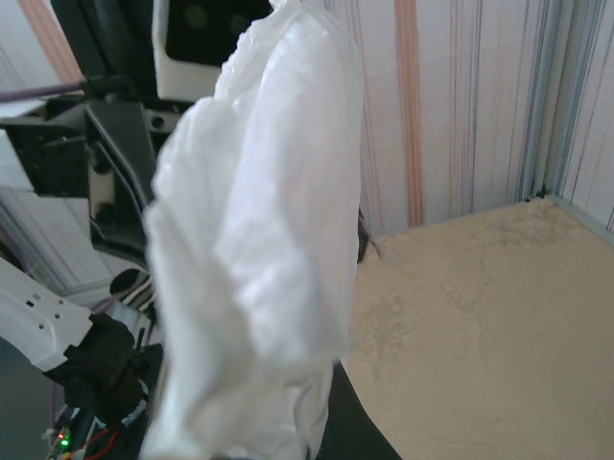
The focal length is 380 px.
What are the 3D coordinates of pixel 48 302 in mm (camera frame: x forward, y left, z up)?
(409, 280, -82)

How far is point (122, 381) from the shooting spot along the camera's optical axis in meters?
0.471

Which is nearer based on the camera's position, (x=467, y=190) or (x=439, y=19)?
(x=439, y=19)

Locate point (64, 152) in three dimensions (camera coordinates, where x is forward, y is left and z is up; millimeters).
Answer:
(246, 157, 49)

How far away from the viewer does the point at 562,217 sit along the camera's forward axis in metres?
0.656

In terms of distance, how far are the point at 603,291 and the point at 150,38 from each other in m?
0.615

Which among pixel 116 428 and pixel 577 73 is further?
pixel 577 73

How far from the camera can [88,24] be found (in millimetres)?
215

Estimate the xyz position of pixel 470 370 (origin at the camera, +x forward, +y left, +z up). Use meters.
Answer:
(0.462, -0.204, -0.176)

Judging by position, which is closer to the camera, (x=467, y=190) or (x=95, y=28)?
(x=95, y=28)

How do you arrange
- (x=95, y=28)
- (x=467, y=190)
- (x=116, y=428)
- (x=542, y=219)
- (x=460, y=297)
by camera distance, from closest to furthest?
(x=95, y=28), (x=116, y=428), (x=460, y=297), (x=542, y=219), (x=467, y=190)

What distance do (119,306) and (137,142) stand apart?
2.100 ft

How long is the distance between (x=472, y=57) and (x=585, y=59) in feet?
0.566

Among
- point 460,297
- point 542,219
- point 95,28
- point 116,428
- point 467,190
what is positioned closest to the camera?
point 95,28

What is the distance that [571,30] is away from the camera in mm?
595

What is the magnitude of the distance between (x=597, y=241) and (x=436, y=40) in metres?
0.409

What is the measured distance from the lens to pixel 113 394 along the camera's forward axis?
18.13 inches

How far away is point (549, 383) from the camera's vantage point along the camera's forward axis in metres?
0.430

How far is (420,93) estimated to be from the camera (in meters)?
0.648

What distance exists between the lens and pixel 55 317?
40.7cm

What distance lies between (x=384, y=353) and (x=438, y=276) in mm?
170

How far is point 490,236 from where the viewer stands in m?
0.654

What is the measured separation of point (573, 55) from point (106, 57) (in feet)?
2.297
